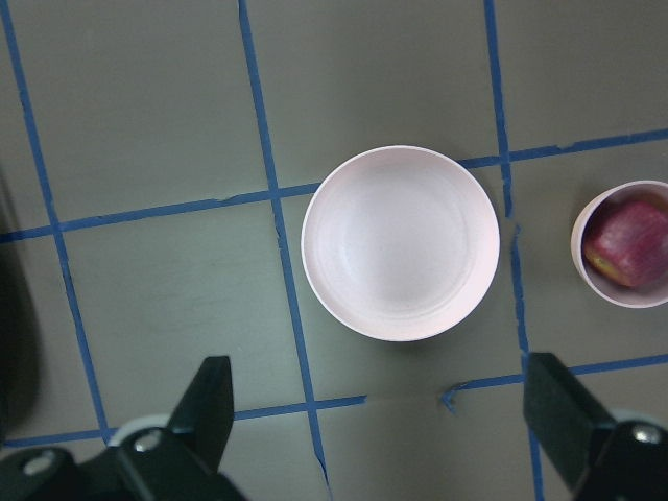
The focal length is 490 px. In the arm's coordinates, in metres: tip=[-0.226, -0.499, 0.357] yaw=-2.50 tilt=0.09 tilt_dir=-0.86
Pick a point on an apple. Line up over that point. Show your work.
Apple: pixel (624, 240)
Going straight down, the gripper lands at: (363, 244)
Error right in the image ≈ 0.235 m
Error up in the image ≈ 0.008 m
Image right, in the arm's axes = (cos(yaw), sin(yaw)) = (cos(-2.50), sin(-2.50)) = (-0.801, -0.598)
Image up, in the arm's axes = (-sin(yaw), cos(yaw)) = (0.598, -0.801)
Move = error right × image right + error up × image up = 0.235 × (-0.801, -0.598) + 0.008 × (0.598, -0.801) = (-0.183, -0.147) m
Target = tip + move = (-0.226, -0.499) + (-0.183, -0.147) = (-0.409, -0.646) m
Length of the move = √((-0.183)² + (-0.147)²) = 0.235 m
Lined up already (within 0.02 m)? 0.235 ≥ 0.02, so no
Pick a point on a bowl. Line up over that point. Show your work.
Bowl: pixel (400, 230)
Going straight down, the gripper lands at: (363, 244)
Error right in the image ≈ 0.038 m
Error up in the image ≈ 0.015 m
Image right, in the arm's axes = (cos(yaw), sin(yaw)) = (cos(-2.50), sin(-2.50)) = (-0.801, -0.598)
Image up, in the arm's axes = (-sin(yaw), cos(yaw)) = (0.598, -0.801)
Move = error right × image right + error up × image up = 0.038 × (-0.801, -0.598) + 0.015 × (0.598, -0.801) = (-0.021, -0.035) m
Target = tip + move = (-0.226, -0.499) + (-0.021, -0.035) = (-0.247, -0.534) m
Length of the move = √((-0.021)² + (-0.035)²) = 0.041 m
Lined up already (within 0.02 m)? 0.041 ≥ 0.02, so no
